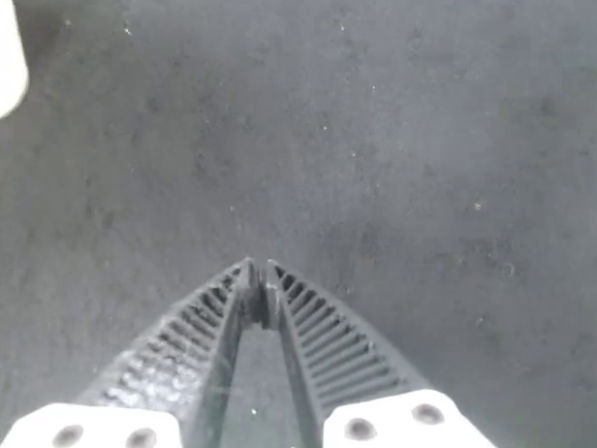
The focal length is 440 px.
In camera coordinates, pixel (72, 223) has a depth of 16.9 centimetres.
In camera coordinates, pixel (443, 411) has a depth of 7.8 centimetres.
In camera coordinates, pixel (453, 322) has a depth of 15.3 centimetres.
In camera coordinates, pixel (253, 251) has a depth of 16.3 centimetres.
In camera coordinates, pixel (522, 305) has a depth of 15.3 centimetres.
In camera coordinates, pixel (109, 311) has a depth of 16.1 centimetres.
